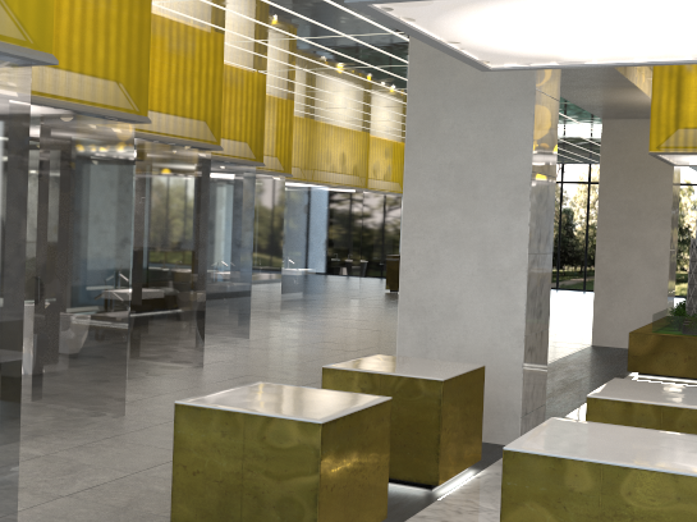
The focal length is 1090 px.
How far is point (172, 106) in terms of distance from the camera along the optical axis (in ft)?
57.7

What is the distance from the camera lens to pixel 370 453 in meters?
9.21

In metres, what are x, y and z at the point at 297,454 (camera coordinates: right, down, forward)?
(-0.40, 1.46, 8.29)

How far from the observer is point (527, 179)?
13778 mm

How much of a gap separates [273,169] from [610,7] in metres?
21.1

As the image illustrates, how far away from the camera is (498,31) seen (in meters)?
8.60

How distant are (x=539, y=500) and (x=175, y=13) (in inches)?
462

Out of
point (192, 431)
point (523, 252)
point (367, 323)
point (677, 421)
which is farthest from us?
point (367, 323)

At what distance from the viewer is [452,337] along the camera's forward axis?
14154mm

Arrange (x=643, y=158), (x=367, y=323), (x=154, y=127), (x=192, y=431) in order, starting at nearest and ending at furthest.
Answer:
(x=192, y=431) → (x=154, y=127) → (x=643, y=158) → (x=367, y=323)

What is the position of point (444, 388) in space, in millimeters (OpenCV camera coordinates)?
(904, 1251, 11034)

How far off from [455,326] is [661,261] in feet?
45.3

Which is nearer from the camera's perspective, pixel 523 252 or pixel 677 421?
pixel 677 421

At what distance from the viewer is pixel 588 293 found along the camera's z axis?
51.0m

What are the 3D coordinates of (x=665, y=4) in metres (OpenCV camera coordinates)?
(2.04, -1.68, 7.53)

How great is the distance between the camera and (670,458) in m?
7.72

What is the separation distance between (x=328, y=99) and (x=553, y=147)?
14.6 meters

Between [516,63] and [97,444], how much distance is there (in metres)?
6.18

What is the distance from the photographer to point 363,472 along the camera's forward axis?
358 inches

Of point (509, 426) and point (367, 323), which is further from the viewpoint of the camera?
point (367, 323)

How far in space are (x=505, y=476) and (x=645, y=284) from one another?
1993cm

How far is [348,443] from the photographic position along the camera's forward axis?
8.74 meters
